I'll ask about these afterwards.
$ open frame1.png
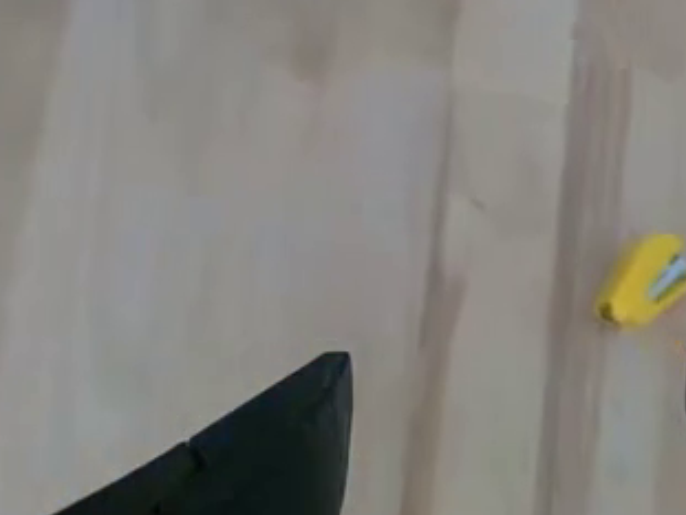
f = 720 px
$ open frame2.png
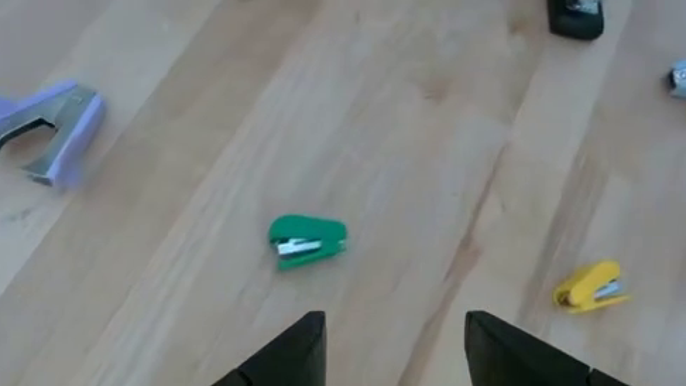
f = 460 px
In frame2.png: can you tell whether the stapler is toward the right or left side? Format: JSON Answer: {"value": "right"}
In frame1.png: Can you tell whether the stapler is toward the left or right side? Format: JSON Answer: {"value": "right"}
